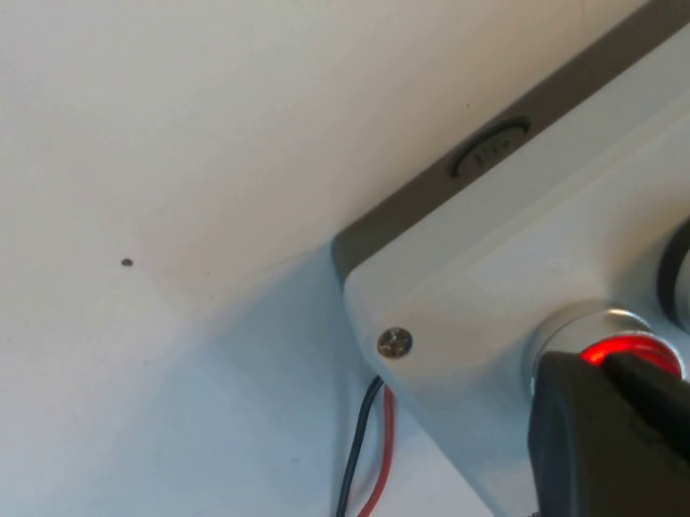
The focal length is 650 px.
If you measured straight from the screw seen at (395, 343) to the spot at (337, 35) with a ruler, what would you get?

About 0.089 m.

Estimate how far from the lens the screw seen at (395, 343) is.

About 0.121 m.

Which object has the greater depth, the spot at (423, 64) or the glowing button seen at (606, 347)?

The spot at (423, 64).

which is nearer, the spot at (179, 57) or the spot at (564, 444)

The spot at (564, 444).

How far is the spot at (32, 167) beyond the spot at (611, 418) as seen from the camera?

About 0.081 m.

